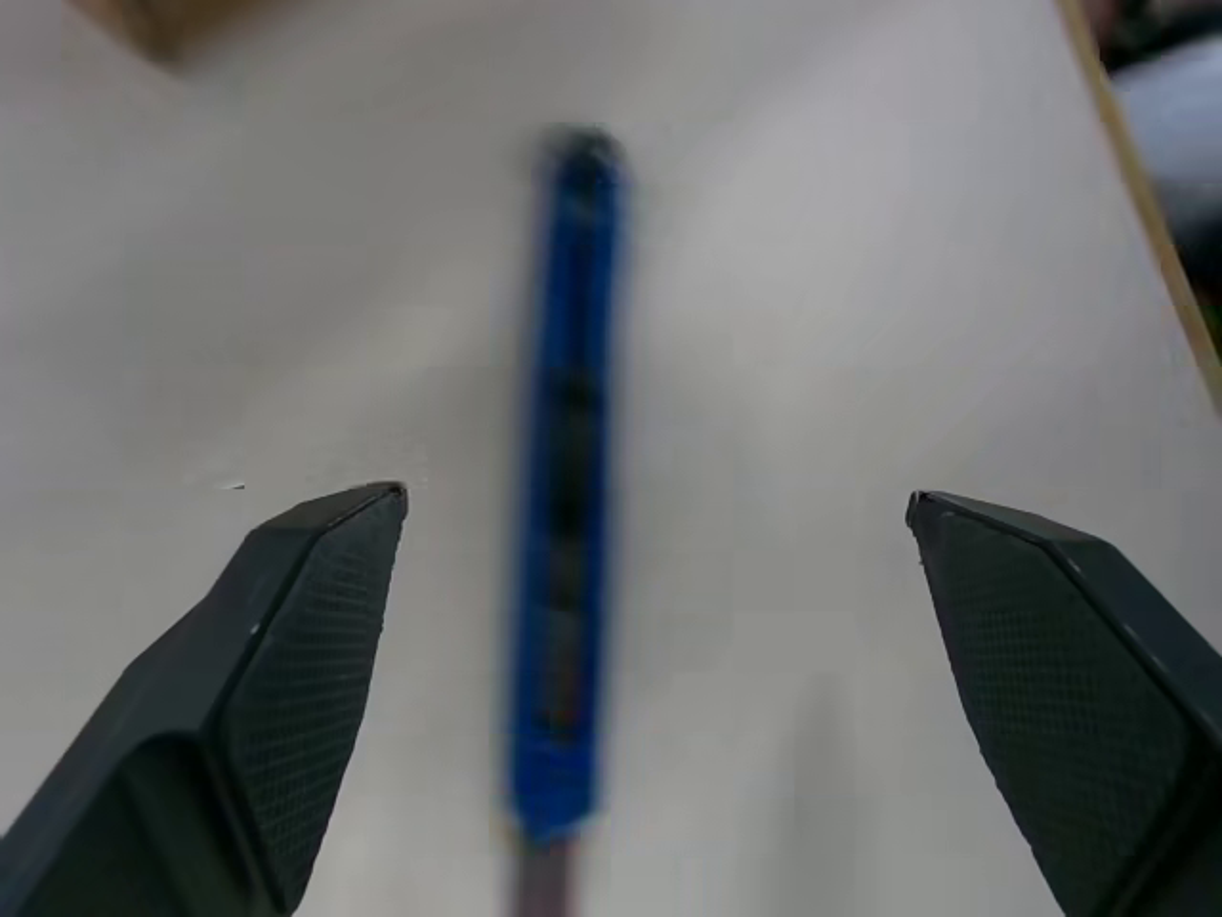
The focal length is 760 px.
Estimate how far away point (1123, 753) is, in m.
0.06
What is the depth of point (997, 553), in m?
0.08
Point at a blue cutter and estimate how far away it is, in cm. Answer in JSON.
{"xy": [562, 593], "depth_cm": 12.7}
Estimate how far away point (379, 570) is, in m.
0.09
